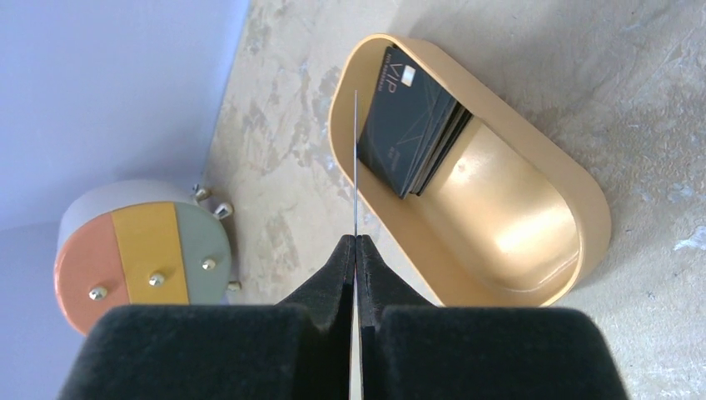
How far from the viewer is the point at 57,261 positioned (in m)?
0.48

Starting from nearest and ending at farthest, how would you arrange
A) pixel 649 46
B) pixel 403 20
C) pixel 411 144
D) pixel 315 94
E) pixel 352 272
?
pixel 352 272 < pixel 649 46 < pixel 411 144 < pixel 403 20 < pixel 315 94

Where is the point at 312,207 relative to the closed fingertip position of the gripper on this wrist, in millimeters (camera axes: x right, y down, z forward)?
(-51, -13, 254)

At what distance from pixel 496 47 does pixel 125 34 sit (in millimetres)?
448

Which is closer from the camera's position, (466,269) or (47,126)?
(466,269)

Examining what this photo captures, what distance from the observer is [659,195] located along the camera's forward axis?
158 mm

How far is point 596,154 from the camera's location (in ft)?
0.57

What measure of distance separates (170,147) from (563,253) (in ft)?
2.20

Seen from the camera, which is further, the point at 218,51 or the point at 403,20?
the point at 218,51

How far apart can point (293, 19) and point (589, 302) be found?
35.0 centimetres

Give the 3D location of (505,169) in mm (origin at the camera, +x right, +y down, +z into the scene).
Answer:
(85, -21, 211)

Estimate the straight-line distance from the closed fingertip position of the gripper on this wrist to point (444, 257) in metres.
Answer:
0.11

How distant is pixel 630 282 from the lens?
6.84 inches

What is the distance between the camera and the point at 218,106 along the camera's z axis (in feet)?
1.96

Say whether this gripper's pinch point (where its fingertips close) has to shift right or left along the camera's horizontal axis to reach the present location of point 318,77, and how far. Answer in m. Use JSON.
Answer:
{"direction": "left", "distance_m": 0.038}

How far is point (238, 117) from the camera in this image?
1.716 feet

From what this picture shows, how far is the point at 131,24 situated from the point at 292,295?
1.602 ft

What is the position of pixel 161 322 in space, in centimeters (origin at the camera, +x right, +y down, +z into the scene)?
(-1.9, 1.1, 3.4)

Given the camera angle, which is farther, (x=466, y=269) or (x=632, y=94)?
(x=466, y=269)

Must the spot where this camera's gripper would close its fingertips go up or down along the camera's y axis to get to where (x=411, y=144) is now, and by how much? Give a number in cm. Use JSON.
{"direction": "up", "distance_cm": 5.4}

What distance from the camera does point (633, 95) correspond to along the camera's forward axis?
159 mm

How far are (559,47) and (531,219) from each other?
0.09 meters

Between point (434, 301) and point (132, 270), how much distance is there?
460 mm

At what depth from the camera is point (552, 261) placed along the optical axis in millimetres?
199

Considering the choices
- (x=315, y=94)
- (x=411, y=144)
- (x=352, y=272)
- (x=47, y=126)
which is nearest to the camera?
(x=352, y=272)

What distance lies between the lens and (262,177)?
1.624ft

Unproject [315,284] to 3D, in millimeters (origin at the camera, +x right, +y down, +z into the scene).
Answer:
(-12, 20, 93)
